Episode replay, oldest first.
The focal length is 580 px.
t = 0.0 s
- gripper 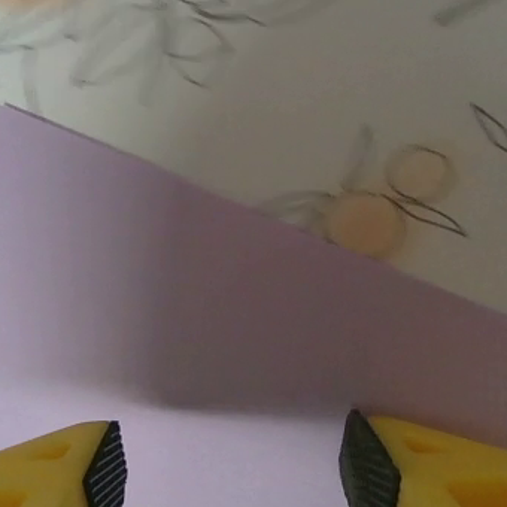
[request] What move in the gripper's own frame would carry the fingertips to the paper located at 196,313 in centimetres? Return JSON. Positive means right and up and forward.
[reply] {"right_cm": -0.7, "up_cm": 1.7, "forward_cm": 1.3}
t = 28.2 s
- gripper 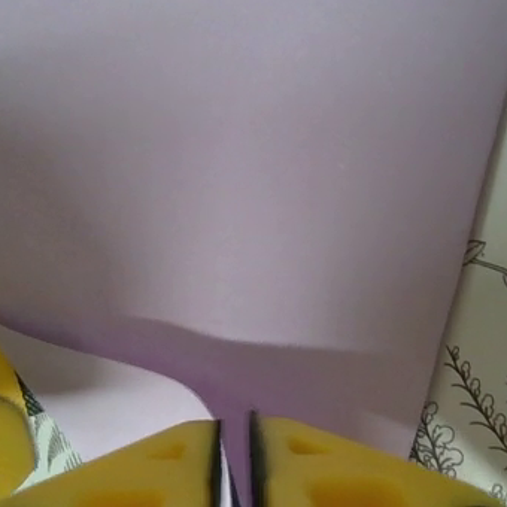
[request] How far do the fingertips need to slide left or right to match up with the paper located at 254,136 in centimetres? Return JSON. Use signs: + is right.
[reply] {"right_cm": 0.3}
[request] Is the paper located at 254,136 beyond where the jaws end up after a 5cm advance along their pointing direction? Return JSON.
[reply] {"answer": false}
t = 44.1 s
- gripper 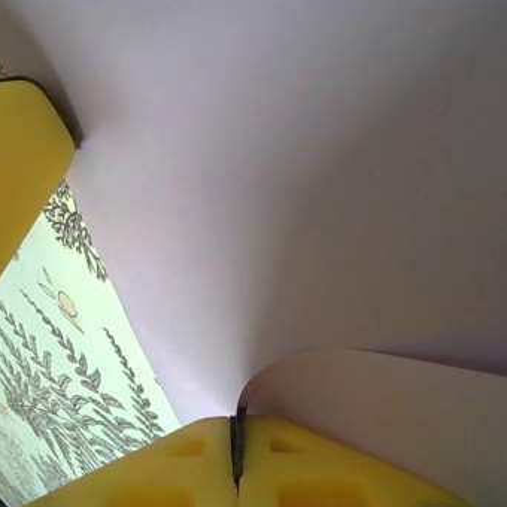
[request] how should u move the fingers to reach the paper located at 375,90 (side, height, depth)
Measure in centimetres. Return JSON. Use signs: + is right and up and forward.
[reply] {"right_cm": 1.3, "up_cm": 6.0, "forward_cm": -1.4}
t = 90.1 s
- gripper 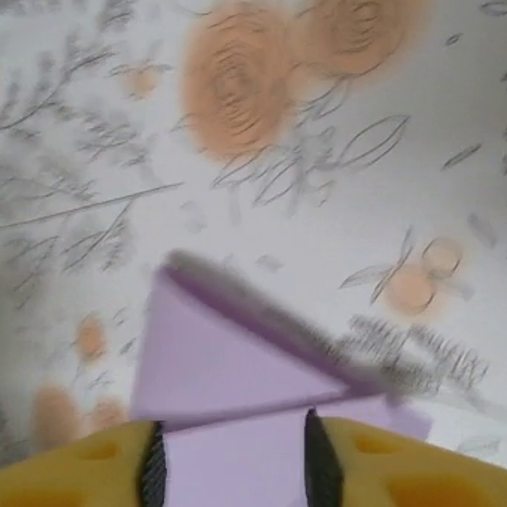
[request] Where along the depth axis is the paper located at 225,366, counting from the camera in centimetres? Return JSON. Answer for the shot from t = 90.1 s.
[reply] {"answer_cm": 18.3}
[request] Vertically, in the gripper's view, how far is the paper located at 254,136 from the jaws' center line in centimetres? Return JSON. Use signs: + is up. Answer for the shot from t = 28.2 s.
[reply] {"up_cm": 4.2}
